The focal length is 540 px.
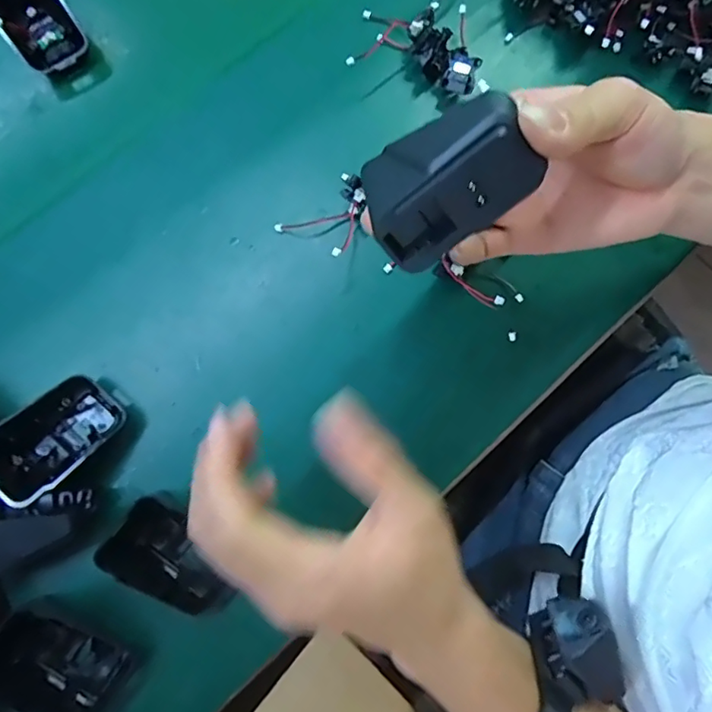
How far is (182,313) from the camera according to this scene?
34.3 cm

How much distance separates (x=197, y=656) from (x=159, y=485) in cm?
9.7

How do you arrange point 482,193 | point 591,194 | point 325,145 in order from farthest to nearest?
1. point 325,145
2. point 591,194
3. point 482,193

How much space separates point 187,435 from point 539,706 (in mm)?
237

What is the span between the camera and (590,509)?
1.282ft

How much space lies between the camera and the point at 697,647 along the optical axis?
28.7 centimetres

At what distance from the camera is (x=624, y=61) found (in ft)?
1.17

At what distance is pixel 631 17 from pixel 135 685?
51.7 cm

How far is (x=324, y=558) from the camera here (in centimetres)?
20.7

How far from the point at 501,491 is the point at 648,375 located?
16.1 centimetres

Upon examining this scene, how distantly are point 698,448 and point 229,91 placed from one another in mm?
414

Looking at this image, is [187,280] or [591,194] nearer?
[591,194]

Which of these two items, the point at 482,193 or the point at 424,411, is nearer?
the point at 482,193

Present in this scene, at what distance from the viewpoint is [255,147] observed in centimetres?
37.3

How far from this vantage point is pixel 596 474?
0.40 meters

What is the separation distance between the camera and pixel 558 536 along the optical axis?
1.329 ft

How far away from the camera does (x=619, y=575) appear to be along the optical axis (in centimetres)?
34.5

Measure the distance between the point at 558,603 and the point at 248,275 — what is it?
0.849 feet

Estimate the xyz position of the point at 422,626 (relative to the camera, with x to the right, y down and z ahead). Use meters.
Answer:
(0.027, 0.109, 0.224)

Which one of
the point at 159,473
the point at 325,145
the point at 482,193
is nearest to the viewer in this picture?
the point at 482,193

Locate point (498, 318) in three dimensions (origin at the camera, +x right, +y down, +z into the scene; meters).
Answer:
(0.090, -0.024, 0.338)

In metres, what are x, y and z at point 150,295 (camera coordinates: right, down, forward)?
(-0.130, -0.038, 0.349)

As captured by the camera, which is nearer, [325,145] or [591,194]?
[591,194]
